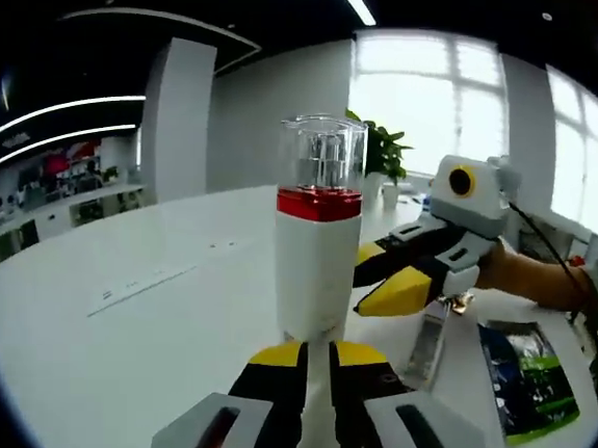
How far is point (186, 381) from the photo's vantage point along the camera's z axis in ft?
0.382

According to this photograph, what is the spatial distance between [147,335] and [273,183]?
2.933m

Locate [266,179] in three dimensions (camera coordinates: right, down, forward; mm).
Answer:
(-456, -631, 3047)

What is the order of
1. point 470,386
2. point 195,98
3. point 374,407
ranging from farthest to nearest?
point 195,98, point 470,386, point 374,407

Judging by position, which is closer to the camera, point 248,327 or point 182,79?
point 248,327

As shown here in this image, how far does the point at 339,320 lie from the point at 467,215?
142mm

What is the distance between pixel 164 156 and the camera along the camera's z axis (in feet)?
7.067

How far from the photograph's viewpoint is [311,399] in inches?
4.47

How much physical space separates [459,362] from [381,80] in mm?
2609

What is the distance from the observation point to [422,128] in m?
1.841

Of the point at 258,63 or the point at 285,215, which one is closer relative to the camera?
the point at 285,215

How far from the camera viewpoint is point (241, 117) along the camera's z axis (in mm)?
3086

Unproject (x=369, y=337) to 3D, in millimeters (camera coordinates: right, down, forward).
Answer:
(64, 103, 175)

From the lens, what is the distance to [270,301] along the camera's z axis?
0.745 feet

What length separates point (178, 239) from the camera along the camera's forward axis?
393 millimetres

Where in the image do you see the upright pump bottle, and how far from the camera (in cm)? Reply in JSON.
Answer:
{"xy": [318, 248], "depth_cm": 10.0}

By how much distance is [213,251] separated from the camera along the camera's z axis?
35.0cm

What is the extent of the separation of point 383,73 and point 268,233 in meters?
2.443
